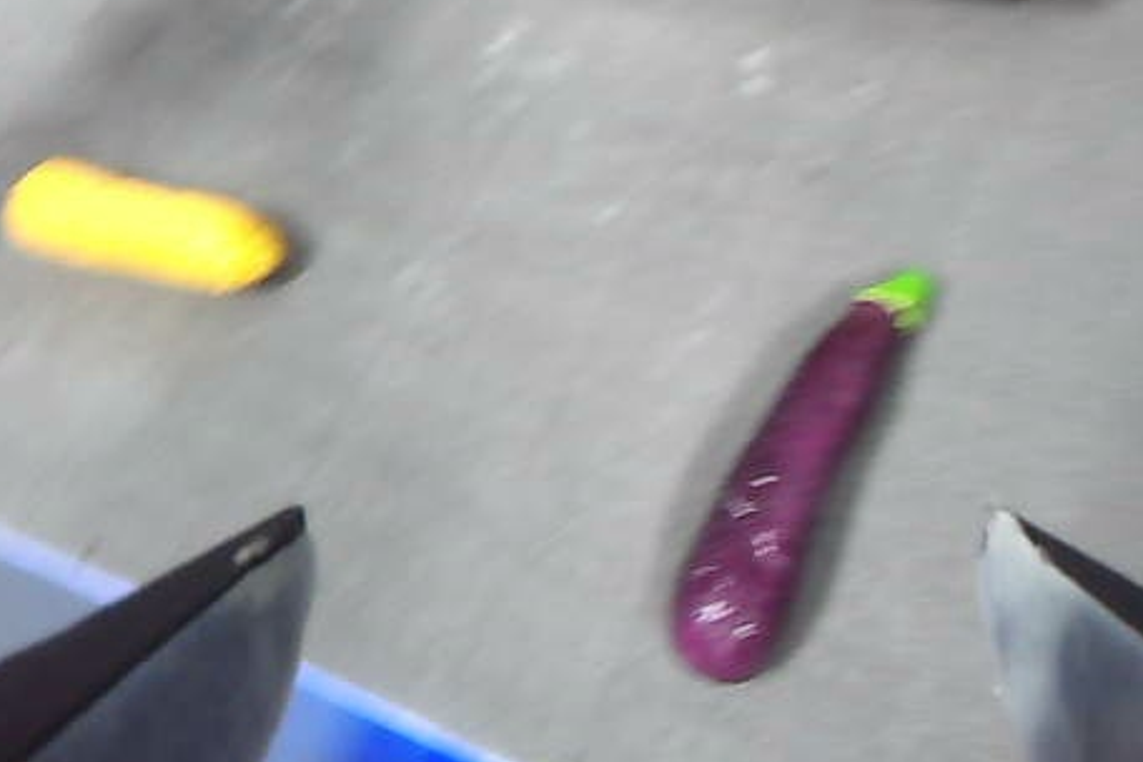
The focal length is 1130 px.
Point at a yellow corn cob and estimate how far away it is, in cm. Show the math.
Location: (73, 214)
Edge pixels: (134, 275), (157, 183)
Apparent span = sqrt((157 - 134)**2 + (275 - 183)**2) = 95 px
Physical span ~ 4.1 cm
Depth = focal length * physical span / apparent span = 1130 * 4.1 / 95 = 48.8 cm
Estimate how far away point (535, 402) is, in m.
0.437
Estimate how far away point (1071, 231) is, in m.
0.425
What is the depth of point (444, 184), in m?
0.498
